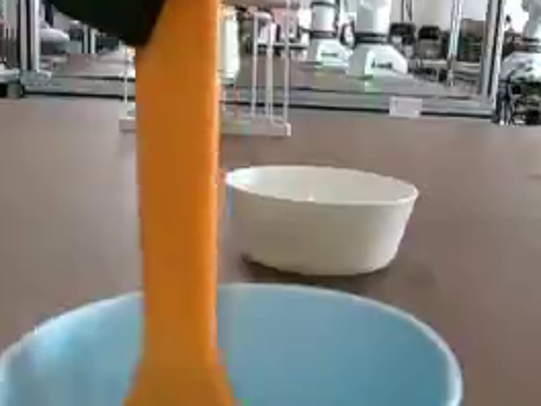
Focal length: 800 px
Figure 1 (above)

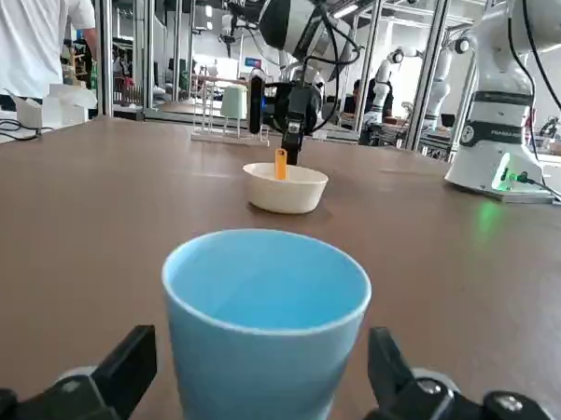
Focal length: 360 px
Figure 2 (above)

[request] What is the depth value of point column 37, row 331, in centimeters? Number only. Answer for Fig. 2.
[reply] 21.2
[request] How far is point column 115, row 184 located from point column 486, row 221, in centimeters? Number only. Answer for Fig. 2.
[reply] 57.1
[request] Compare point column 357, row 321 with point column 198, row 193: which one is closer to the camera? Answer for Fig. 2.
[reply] point column 357, row 321
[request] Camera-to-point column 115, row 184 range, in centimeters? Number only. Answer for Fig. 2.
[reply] 51.9
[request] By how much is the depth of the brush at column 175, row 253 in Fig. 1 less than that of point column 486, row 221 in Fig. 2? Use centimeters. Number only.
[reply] 44.9
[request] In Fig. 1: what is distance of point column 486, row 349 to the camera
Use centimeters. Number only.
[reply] 36.2
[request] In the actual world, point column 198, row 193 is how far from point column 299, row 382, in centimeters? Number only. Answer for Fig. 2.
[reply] 43.9
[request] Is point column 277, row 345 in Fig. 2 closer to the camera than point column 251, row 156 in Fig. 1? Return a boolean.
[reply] True
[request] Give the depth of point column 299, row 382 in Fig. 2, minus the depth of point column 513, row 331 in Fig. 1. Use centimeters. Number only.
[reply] -27.4
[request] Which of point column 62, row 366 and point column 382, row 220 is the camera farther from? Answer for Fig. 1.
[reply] point column 382, row 220
